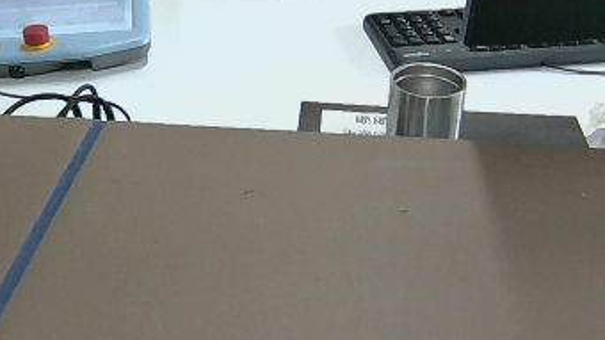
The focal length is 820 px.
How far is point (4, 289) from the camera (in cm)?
46.6
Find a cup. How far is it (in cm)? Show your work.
Pixel: (427, 91)
Edge pixels: (388, 96), (461, 103)
Span in the image = √((461 - 388)² + (103 - 96)²) = 73 px
True span ≈ 5.4 cm
Depth = focal length · true span / span in the image = 820 · 5.4 / 73 = 60.7 cm
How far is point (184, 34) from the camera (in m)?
1.00
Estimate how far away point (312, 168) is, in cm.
56.5
